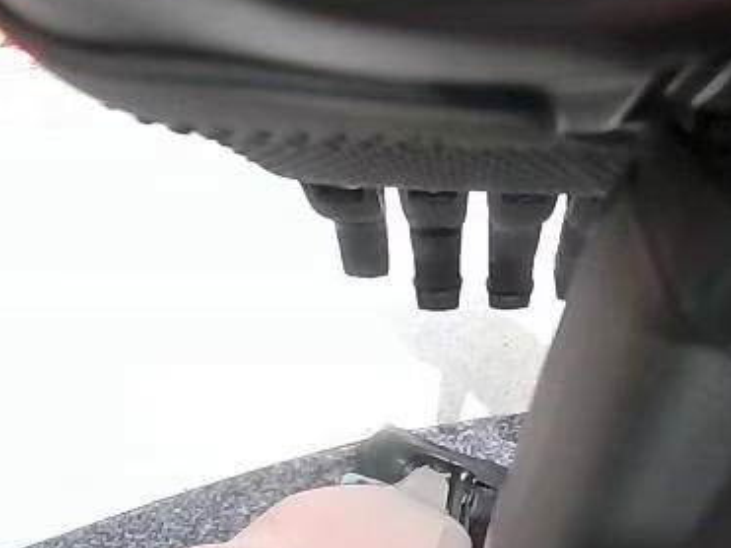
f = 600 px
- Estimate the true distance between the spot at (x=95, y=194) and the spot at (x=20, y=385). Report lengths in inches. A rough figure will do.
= 7
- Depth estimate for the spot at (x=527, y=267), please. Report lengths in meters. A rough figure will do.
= 0.18
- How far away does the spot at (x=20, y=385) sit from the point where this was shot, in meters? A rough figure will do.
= 0.52
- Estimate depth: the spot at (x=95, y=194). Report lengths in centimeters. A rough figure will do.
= 56
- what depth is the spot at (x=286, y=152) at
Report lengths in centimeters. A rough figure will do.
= 8
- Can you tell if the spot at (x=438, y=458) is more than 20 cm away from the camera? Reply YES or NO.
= YES
